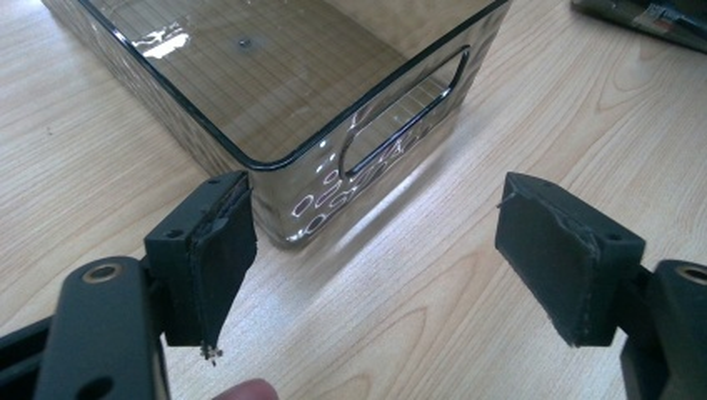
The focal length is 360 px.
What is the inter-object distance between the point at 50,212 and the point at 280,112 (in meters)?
0.128

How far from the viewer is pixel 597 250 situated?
2.76 inches

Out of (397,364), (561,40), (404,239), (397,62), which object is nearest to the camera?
(397,364)

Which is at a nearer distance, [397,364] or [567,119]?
[397,364]

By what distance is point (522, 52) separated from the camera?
0.841 feet

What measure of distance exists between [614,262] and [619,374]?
0.133m

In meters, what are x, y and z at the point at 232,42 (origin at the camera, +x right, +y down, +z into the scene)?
(-0.081, -0.105, 0.240)

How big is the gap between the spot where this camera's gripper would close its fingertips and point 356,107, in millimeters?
30

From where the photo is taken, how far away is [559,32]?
269 millimetres

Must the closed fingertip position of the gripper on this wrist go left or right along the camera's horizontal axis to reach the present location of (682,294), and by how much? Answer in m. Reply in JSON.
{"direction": "right", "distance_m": 0.051}

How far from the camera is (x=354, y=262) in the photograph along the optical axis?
178mm

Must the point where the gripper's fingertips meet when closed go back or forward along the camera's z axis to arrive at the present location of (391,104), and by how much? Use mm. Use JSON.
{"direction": "forward", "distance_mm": 34}

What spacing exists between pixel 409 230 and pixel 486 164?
2.54 inches

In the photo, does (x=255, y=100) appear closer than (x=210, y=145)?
No

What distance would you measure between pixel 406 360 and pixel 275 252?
0.078 meters

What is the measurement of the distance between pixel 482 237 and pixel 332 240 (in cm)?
7.8

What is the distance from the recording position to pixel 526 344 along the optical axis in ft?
0.542

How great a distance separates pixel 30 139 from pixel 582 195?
1.010 feet

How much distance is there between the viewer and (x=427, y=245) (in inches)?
7.25

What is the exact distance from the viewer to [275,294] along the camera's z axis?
0.168 meters

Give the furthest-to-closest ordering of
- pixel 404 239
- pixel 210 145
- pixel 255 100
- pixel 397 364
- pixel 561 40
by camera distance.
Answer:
pixel 561 40 > pixel 255 100 > pixel 404 239 > pixel 397 364 > pixel 210 145

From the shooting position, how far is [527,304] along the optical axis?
0.174 m

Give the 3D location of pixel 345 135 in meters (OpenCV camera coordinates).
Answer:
(-0.003, -0.023, 0.129)

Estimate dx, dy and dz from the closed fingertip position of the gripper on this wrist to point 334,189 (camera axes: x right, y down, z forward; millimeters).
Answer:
(-13, 0, 50)

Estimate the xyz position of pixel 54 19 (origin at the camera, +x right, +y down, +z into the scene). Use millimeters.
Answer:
(-199, -121, 239)

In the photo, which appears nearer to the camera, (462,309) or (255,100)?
(462,309)

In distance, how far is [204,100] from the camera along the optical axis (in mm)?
215
